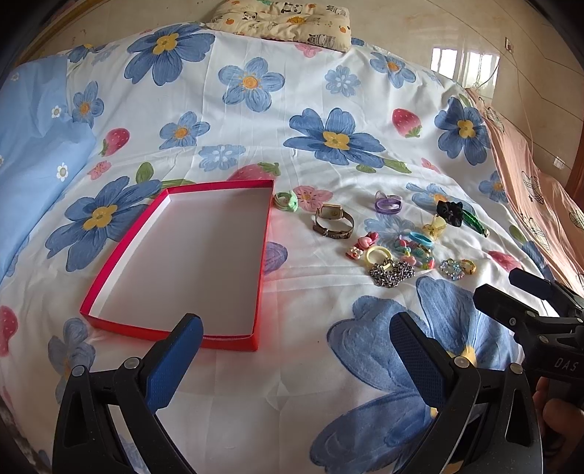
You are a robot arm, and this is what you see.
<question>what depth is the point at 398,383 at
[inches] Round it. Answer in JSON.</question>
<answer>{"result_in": 6}</answer>
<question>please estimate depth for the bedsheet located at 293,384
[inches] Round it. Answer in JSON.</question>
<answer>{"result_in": 6}</answer>
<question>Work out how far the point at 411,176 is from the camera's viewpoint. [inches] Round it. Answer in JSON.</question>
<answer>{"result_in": 20}</answer>
